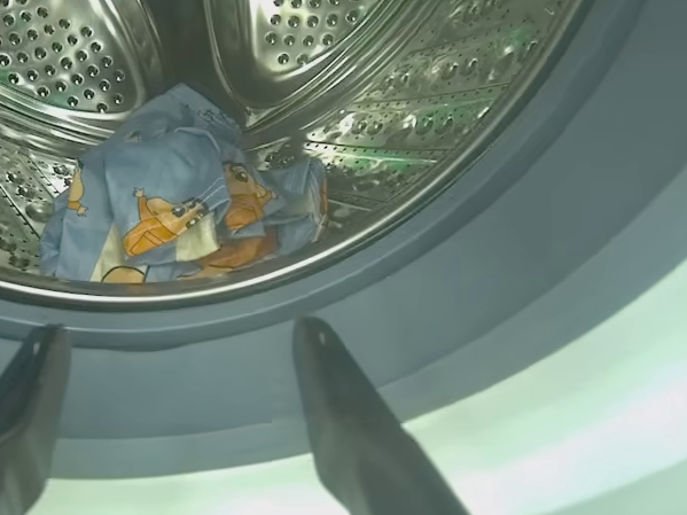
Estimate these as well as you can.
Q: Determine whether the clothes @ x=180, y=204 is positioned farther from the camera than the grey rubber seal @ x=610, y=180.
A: yes
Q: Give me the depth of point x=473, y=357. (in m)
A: Close to 0.181 metres.
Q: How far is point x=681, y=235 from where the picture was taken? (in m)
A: It's about 0.156 metres away.
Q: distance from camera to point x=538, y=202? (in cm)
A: 18.8 centimetres.
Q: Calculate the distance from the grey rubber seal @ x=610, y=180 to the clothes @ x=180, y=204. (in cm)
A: I get 18.9 centimetres.
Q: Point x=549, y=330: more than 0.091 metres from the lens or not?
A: yes
